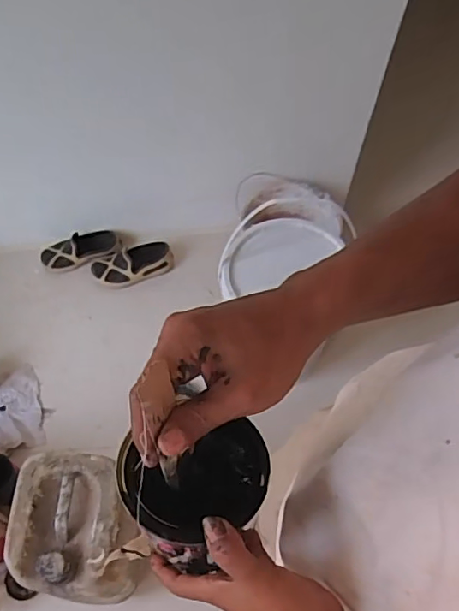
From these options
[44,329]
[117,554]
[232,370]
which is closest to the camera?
[232,370]

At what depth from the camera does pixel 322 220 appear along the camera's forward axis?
155.4 centimetres

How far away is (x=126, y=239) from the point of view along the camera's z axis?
1.75 m

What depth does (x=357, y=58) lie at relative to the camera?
61.05 inches

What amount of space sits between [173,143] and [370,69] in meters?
0.52

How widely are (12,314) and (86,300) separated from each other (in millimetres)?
223

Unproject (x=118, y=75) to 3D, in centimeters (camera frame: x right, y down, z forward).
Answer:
(-24.7, -43.7, 128.6)

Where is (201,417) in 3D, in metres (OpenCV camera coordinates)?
(-0.018, 0.070, 0.305)

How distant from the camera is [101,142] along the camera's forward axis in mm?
1434

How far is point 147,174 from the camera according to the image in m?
1.57

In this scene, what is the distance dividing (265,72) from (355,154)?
1.384 feet

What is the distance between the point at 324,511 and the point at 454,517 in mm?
130

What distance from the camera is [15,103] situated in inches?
51.23

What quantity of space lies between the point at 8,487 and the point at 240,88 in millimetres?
1132

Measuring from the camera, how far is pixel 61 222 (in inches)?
65.25

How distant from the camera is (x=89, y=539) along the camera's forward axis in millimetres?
870

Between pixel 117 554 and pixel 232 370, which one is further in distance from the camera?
pixel 117 554

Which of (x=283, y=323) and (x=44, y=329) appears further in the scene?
(x=44, y=329)

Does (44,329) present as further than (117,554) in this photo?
Yes

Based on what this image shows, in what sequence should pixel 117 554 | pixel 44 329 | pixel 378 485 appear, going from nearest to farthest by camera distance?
pixel 378 485
pixel 117 554
pixel 44 329

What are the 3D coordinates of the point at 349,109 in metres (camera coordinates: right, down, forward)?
(0.300, -0.458, 1.660)

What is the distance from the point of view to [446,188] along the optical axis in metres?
0.41

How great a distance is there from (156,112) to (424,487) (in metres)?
1.26
